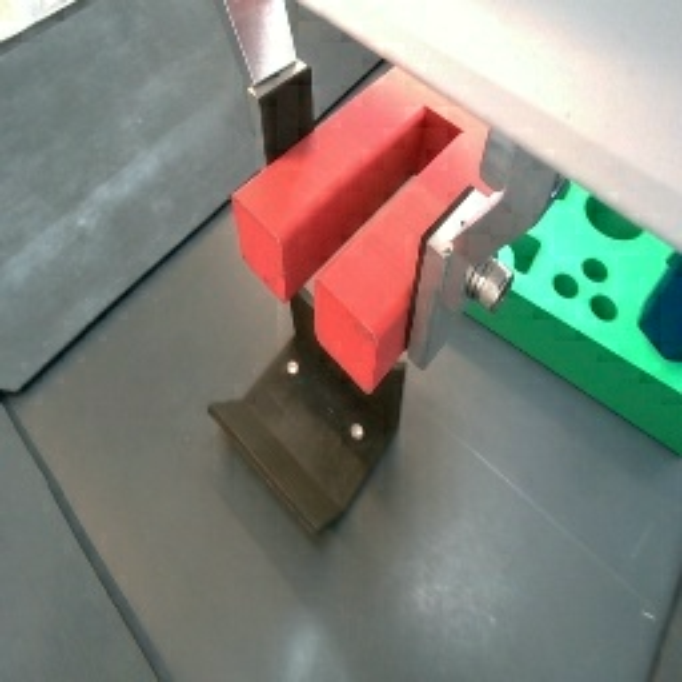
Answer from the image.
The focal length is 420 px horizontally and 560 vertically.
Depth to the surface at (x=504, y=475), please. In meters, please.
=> Approximately 0.336 m.
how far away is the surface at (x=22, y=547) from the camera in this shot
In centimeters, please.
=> Approximately 30.2 cm.
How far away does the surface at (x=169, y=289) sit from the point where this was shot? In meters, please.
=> Approximately 0.445 m.
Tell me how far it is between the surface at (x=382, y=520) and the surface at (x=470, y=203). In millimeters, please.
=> Approximately 256 mm.
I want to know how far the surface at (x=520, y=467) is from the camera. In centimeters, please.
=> Approximately 33.9 cm.
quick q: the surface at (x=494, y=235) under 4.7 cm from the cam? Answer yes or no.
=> No.
